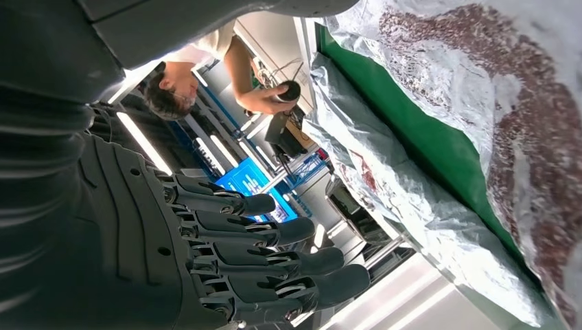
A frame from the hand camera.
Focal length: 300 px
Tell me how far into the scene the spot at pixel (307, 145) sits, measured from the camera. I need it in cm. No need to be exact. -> 129
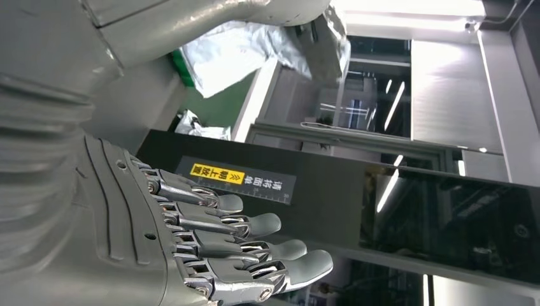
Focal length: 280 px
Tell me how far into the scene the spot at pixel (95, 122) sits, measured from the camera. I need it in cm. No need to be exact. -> 40
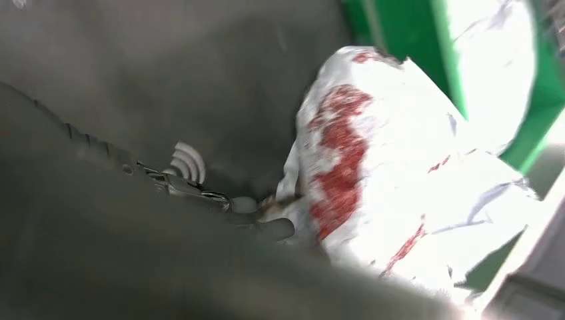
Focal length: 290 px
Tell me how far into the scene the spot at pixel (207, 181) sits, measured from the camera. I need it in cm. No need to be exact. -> 22
